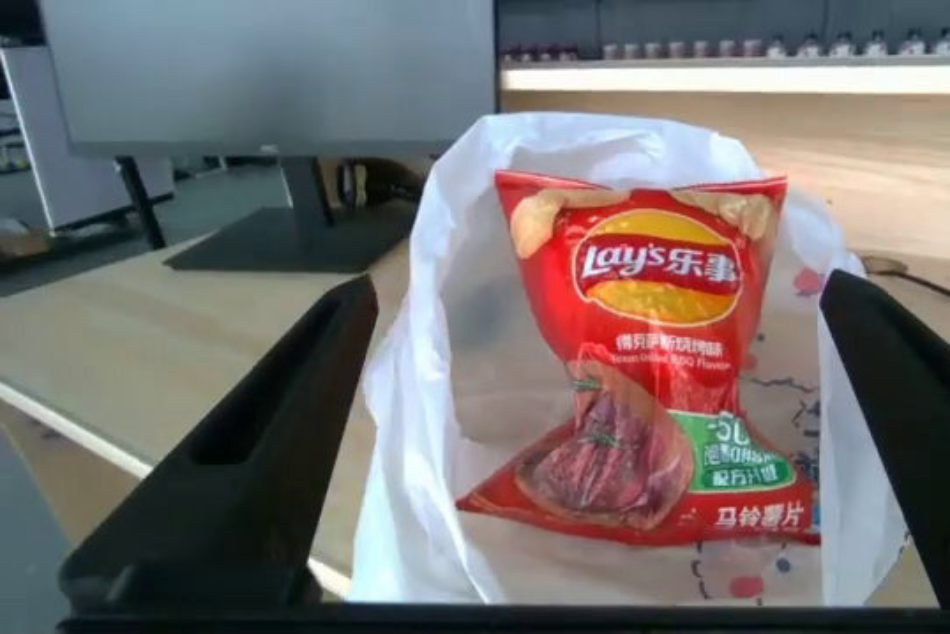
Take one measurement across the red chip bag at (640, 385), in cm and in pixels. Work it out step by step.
Actual span ≈ 16.9 cm
Endpoints: (636, 542), (646, 189)
Span in the image = √((646 - 636)² + (542 - 189)²) = 353 px
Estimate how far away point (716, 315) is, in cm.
24.7
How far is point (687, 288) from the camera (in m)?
0.251
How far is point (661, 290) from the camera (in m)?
0.249
